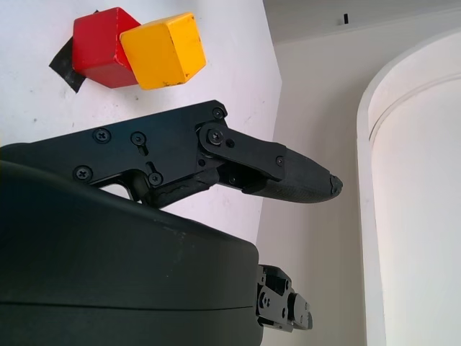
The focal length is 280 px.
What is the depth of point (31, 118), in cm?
21.3
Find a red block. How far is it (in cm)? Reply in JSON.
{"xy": [99, 59], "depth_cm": 23.1}
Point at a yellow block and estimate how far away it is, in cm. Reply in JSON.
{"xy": [163, 50], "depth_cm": 22.4}
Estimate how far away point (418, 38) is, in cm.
96.6
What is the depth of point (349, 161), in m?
0.80
